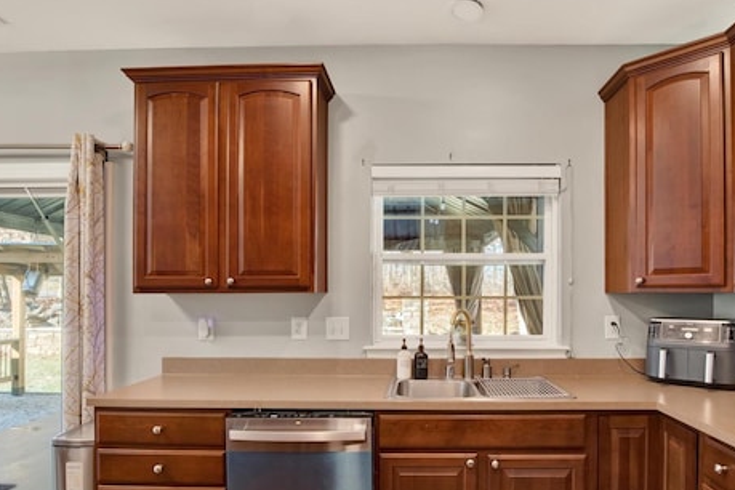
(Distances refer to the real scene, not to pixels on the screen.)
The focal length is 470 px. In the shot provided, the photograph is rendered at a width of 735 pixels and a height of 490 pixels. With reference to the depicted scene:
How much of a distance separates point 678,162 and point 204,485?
2.49m

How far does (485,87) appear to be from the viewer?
2.58 m

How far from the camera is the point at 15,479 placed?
2814mm

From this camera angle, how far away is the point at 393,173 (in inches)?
102

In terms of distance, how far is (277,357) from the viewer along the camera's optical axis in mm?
2590

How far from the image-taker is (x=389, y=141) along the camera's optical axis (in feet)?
8.59

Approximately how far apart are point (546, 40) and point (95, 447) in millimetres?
2960

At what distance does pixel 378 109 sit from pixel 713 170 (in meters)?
1.64

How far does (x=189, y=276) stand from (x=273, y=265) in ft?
1.36

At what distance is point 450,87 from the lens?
2605 millimetres

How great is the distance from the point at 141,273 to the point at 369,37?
1.68 m

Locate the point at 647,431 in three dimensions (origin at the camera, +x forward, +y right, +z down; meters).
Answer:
(1.81, 1.18, 0.78)

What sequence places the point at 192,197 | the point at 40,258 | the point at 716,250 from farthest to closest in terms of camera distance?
the point at 40,258, the point at 192,197, the point at 716,250

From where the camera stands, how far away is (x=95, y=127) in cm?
287

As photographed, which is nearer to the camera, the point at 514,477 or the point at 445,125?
the point at 514,477

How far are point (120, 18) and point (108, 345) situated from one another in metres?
1.69

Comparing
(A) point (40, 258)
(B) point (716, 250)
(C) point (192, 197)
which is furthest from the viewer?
(A) point (40, 258)

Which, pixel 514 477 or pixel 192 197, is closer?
pixel 514 477

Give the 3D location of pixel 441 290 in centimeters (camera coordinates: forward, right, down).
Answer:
(261, 43, 26)

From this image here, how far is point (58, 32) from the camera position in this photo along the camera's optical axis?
272cm

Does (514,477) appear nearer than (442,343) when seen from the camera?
Yes

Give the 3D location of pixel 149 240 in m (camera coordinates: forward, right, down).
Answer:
(2.40, -1.05, -0.01)

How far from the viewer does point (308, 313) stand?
2.61 metres
